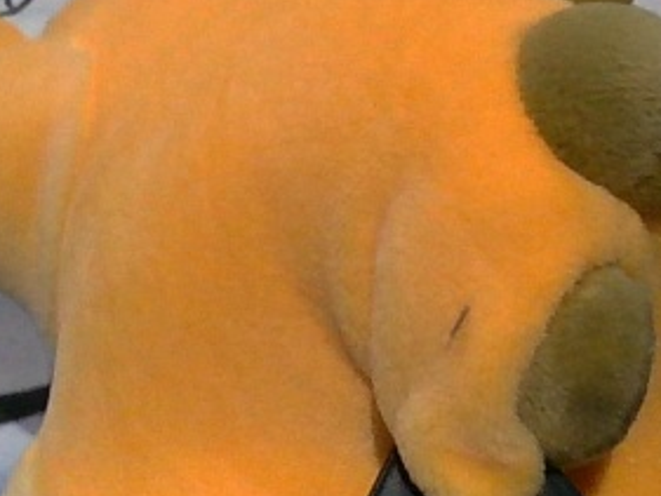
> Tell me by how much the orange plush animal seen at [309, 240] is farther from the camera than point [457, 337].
Approx. 21 mm.
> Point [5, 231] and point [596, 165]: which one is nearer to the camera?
Point [596, 165].
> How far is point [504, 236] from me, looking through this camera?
Approx. 82 mm.
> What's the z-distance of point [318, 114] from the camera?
Approx. 103 mm.
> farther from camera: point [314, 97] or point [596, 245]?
Point [314, 97].
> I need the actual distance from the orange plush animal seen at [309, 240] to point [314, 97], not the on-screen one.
Approx. 16 mm.
